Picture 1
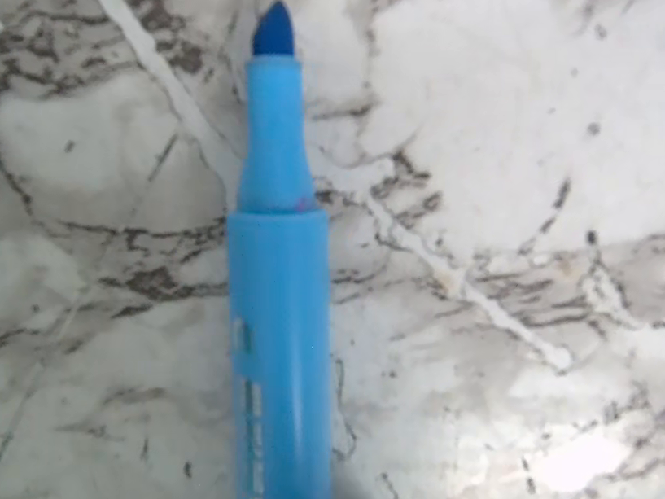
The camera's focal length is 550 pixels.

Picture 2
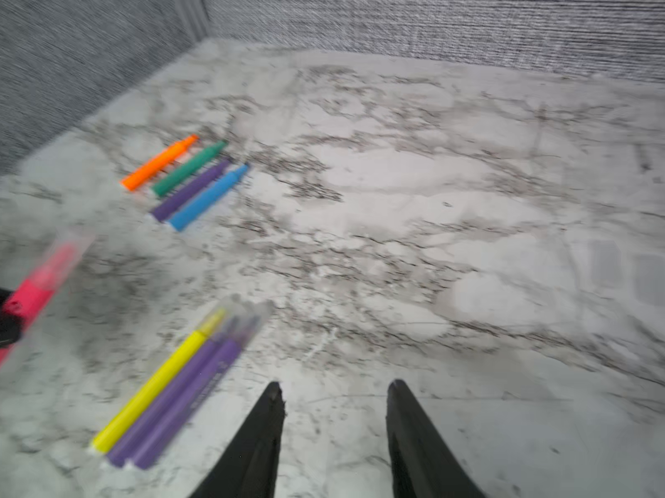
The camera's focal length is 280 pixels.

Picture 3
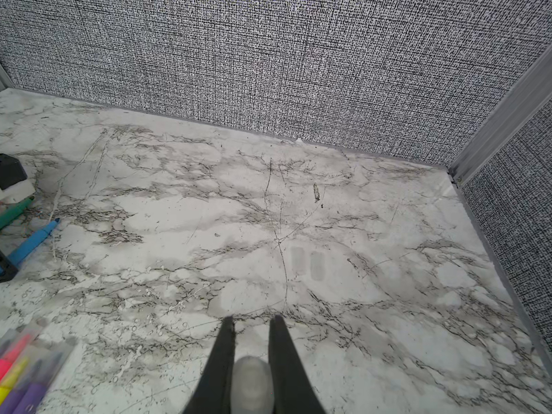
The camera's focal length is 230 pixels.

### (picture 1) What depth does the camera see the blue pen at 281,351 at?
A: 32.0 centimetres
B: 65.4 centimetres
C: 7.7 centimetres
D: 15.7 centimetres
C

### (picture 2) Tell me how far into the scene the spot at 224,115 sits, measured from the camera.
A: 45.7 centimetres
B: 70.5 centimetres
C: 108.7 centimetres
A

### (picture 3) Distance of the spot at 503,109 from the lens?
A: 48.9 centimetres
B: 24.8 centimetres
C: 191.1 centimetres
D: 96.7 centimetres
A

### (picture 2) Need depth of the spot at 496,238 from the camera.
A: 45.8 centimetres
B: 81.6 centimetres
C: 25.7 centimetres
C

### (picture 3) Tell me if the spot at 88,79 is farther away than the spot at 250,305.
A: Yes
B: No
A

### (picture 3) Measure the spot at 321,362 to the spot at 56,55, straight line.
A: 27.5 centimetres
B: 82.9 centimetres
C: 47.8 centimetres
B

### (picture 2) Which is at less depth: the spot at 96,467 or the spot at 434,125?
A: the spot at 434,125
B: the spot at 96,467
B

